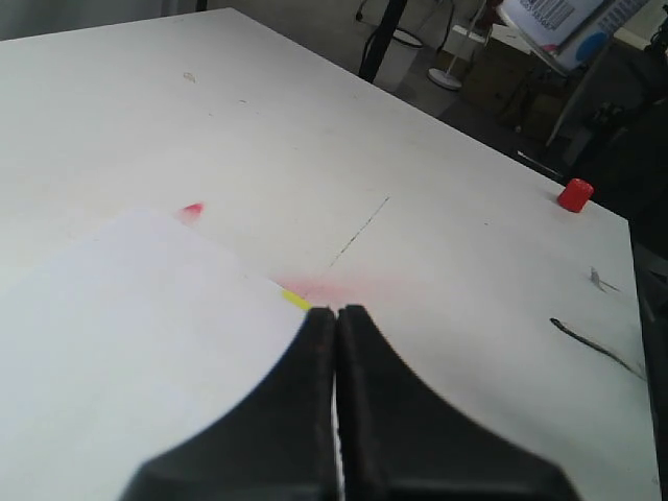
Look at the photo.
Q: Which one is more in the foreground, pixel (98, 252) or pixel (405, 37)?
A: pixel (98, 252)
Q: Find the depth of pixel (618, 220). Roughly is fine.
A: around 721 mm
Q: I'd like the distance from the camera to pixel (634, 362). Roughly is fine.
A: around 476 mm
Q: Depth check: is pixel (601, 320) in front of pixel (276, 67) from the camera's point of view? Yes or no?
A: yes
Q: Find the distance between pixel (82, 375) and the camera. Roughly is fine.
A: around 287 mm
